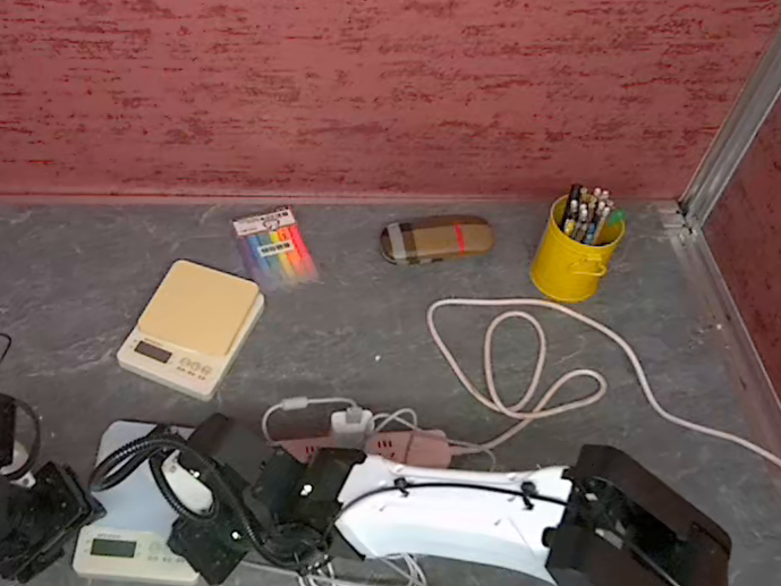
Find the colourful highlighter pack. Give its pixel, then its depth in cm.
(274, 253), 115.6 cm
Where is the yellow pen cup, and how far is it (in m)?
(579, 235), 1.023 m
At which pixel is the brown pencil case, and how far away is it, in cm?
(422, 238), 116.1 cm
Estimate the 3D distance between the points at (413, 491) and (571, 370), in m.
0.54
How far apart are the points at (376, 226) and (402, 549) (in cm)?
65.4
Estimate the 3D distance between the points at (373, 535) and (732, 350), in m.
0.76
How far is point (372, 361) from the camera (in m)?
1.06
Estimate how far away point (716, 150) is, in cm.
117.6
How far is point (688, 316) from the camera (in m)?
1.11
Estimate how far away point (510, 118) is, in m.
1.15
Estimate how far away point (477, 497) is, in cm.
54.8
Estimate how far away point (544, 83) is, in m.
1.10
